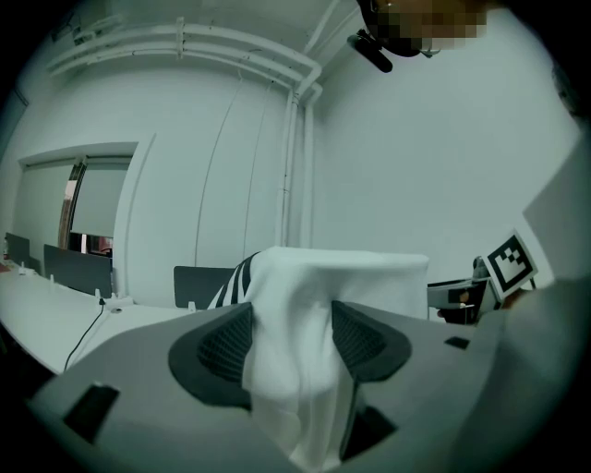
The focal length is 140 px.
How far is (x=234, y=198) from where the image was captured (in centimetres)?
86.8

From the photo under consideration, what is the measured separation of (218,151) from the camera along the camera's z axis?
2.670ft

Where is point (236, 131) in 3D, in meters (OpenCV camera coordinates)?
(-0.453, -0.795, 0.874)

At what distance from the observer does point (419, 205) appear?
0.593 m

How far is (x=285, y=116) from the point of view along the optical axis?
3.350 feet

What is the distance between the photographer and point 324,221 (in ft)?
3.973

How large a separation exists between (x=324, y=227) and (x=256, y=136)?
3.127 ft

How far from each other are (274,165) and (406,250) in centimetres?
106.5

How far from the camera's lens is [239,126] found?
882 mm

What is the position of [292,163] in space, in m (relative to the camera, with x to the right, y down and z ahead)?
(-0.031, -0.574, 1.046)

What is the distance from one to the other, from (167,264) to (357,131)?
1679 millimetres

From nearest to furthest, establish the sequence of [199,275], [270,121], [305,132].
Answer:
1. [199,275]
2. [270,121]
3. [305,132]

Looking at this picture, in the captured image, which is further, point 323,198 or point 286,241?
point 323,198

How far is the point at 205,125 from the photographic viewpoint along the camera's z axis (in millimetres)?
755

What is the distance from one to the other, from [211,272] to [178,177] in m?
0.638

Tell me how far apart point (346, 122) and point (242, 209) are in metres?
1.215

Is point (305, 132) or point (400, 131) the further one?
point (305, 132)

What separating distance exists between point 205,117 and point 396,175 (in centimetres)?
139.9

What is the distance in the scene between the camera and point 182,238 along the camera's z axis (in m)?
0.704

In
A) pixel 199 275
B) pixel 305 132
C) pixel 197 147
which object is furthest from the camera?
pixel 305 132

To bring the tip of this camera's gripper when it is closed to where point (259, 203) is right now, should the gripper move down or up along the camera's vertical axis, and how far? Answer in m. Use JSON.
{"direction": "up", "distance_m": 0.276}

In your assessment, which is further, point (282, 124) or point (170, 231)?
point (282, 124)

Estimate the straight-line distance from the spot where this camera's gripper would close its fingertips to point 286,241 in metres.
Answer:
0.901

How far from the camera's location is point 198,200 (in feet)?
2.478

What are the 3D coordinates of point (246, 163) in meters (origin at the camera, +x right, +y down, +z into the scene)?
(-0.361, -0.523, 0.910)

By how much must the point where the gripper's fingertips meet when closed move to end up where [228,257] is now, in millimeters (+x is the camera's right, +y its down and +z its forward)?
(-441, 88, 727)

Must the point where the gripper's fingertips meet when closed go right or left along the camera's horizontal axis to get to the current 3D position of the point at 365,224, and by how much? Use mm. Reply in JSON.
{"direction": "right", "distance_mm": 464}
